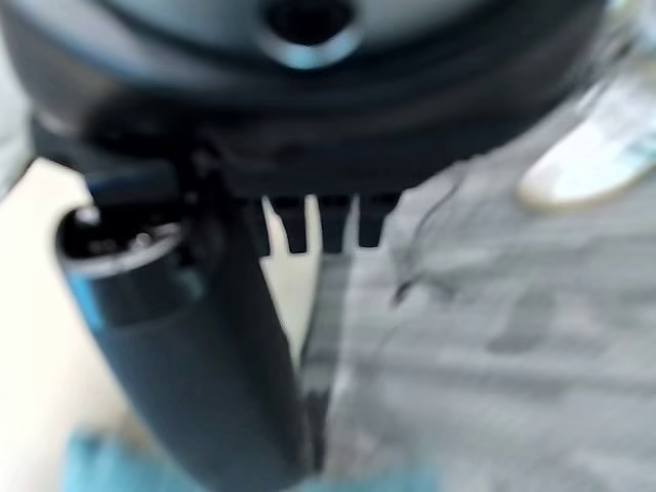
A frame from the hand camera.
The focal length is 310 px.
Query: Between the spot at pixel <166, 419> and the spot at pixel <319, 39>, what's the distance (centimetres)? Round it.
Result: 9
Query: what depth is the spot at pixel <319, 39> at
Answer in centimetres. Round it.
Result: 4
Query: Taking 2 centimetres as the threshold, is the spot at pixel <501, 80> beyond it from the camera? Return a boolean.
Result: True
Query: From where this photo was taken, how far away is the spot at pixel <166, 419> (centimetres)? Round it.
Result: 7
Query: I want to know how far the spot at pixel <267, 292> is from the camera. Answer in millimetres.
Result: 84
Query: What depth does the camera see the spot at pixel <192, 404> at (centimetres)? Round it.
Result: 7
